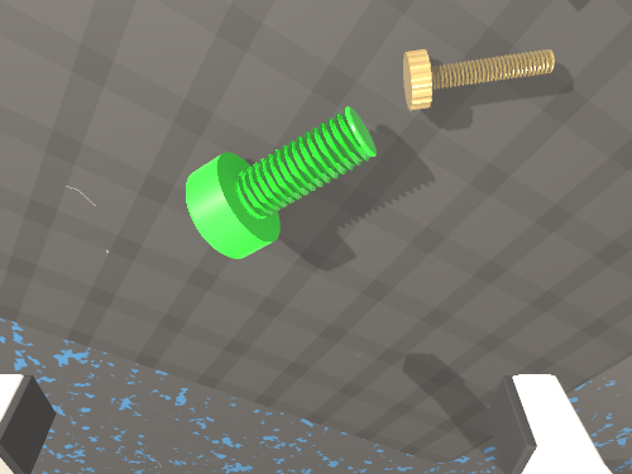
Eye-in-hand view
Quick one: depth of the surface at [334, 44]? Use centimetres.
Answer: 17.0 centimeters
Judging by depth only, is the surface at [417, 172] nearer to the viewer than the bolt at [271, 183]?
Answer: Nope
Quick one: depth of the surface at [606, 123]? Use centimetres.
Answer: 19.2 centimeters
